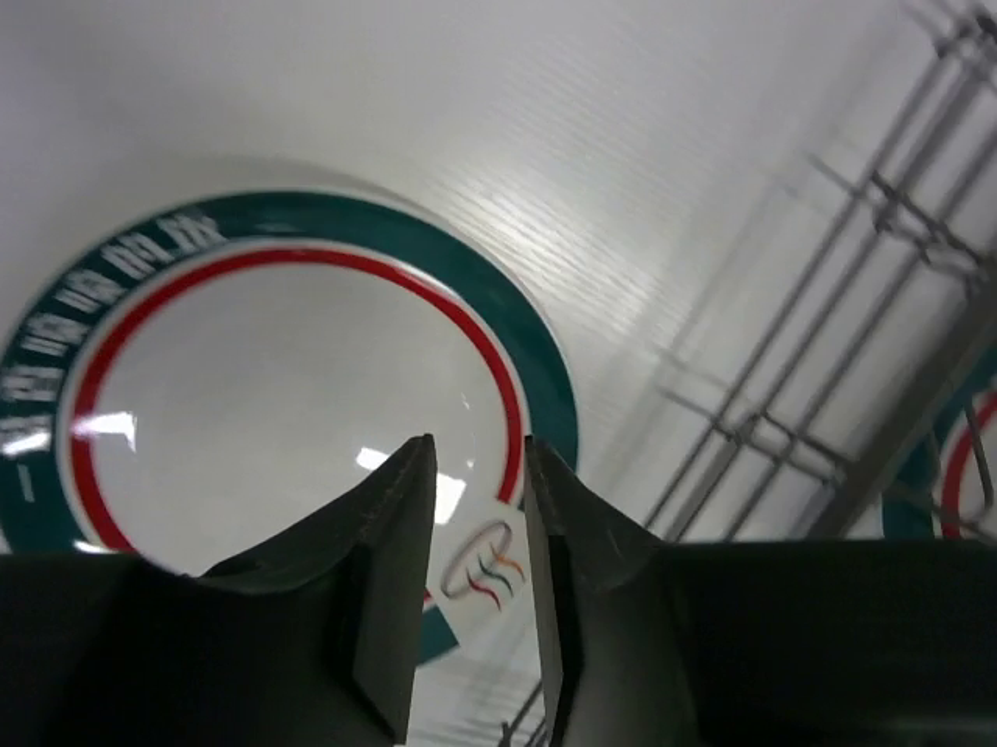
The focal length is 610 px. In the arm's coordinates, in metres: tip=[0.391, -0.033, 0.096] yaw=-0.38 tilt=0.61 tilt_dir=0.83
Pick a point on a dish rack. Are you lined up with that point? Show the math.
Dish rack: pixel (880, 201)
Spot straight below the gripper: (429, 357)
Offset right in the picture: about 0.188 m
Offset up in the picture: about 0.055 m
Picture right, in the arm's axes = (cos(yaw), sin(yaw)) = (cos(-0.38), sin(-0.38)) = (0.929, -0.371)
Picture up, in the arm's axes = (-sin(yaw), cos(yaw)) = (0.371, 0.929)
Move = offset right * picture right + offset up * picture up = 0.188 * (0.929, -0.371) + 0.055 * (0.371, 0.929) = (0.195, -0.019) m
Goal = tip + move = (0.391, -0.033) + (0.195, -0.019) = (0.586, -0.052) m
Distance to move = sqrt(0.195^2 + (-0.019)^2) = 0.196 m
Lined up (within 0.02 m)? 0.196 >= 0.02, so no
